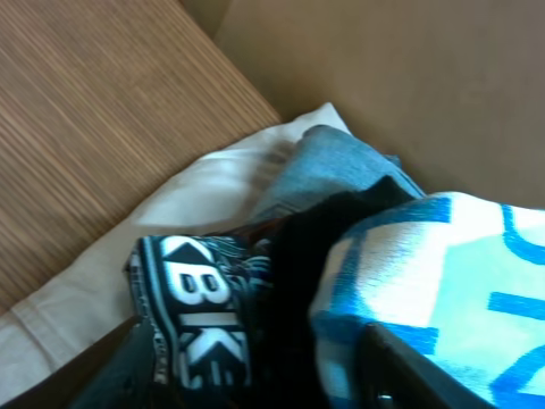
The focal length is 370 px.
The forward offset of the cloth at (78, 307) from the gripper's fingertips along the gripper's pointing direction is 5 cm.
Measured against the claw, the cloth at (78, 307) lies left.
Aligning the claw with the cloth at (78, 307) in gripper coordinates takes 8 cm left and 4 cm down.
